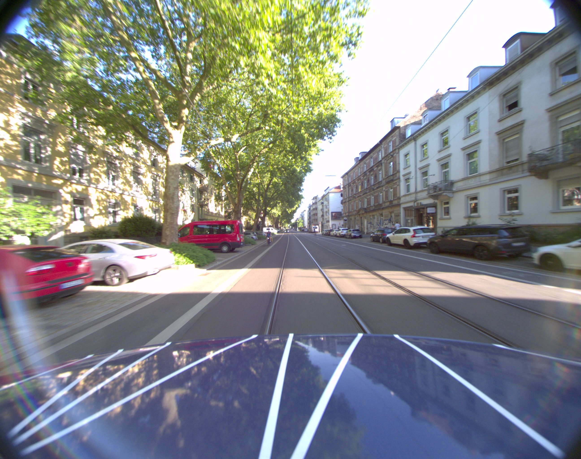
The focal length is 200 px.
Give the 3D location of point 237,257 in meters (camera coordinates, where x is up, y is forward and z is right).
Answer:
(-1.75, 13.93, -3.73)

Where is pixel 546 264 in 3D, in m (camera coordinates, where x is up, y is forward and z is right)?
(-1.19, 7.36, 9.20)

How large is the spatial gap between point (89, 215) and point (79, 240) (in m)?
2.26

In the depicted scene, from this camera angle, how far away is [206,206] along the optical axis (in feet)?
137

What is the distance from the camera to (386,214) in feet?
103

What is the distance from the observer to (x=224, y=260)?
1219 cm

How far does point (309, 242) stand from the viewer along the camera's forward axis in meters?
23.9

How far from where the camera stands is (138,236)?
18021mm

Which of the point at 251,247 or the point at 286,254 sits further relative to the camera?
the point at 251,247

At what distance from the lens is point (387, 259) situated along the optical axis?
1031 centimetres

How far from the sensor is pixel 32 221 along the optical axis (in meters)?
9.97

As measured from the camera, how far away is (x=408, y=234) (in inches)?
596

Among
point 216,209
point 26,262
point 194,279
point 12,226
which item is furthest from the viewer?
point 216,209

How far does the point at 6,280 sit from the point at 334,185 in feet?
252

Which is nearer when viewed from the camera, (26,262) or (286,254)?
(26,262)

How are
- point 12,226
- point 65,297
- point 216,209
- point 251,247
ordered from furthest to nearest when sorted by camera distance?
1. point 216,209
2. point 251,247
3. point 12,226
4. point 65,297

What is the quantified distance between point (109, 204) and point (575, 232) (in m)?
32.7

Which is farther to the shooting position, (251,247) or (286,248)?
(251,247)

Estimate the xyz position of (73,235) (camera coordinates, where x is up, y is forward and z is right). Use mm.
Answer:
(-316, 15517, -16562)

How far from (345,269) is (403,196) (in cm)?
2365

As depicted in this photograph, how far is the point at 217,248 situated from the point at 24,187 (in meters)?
11.6

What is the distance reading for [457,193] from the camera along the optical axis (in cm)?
1867

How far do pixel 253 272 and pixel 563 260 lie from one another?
35.3 feet
